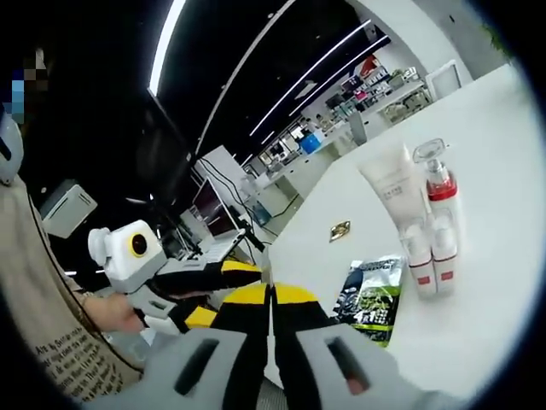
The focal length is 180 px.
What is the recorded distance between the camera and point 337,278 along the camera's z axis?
314 millimetres

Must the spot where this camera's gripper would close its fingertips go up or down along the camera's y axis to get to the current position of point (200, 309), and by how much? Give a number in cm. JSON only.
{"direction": "down", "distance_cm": 2.8}

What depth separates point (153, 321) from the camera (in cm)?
10.5

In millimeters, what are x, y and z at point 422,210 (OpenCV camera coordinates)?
(162, 6, 141)

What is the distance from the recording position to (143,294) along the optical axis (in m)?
0.131

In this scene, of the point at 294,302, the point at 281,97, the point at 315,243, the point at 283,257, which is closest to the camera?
the point at 294,302

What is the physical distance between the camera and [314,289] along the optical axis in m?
0.333

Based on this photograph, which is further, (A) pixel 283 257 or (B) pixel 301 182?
(B) pixel 301 182

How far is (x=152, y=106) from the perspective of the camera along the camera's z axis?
1.518 feet

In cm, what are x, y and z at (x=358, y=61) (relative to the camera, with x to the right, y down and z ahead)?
(264.3, -429.8, 362.1)

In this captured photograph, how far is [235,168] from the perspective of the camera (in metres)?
4.805

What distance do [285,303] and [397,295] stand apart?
0.212 meters

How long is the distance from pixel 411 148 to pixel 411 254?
54.5 centimetres

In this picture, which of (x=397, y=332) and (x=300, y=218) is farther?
(x=300, y=218)

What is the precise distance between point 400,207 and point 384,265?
0.139 meters

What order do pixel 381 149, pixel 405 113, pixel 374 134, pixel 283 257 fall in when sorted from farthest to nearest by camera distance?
pixel 405 113 > pixel 374 134 > pixel 381 149 > pixel 283 257

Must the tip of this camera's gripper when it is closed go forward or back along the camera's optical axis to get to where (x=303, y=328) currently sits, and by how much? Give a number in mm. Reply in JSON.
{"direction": "back", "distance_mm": 69}

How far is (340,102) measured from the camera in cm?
438.7

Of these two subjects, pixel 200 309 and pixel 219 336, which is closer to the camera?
pixel 219 336

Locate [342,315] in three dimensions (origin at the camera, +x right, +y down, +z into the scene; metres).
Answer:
(0.112, 0.174, 0.227)

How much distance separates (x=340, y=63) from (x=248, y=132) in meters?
3.755

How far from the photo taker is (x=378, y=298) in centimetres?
20.3

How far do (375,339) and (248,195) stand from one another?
4.282 metres

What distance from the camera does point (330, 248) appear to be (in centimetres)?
41.7

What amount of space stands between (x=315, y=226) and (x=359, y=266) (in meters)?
0.299

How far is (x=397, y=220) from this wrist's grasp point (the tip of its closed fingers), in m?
0.145

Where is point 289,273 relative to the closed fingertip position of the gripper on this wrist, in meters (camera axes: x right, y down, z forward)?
(0.039, 0.130, 0.329)
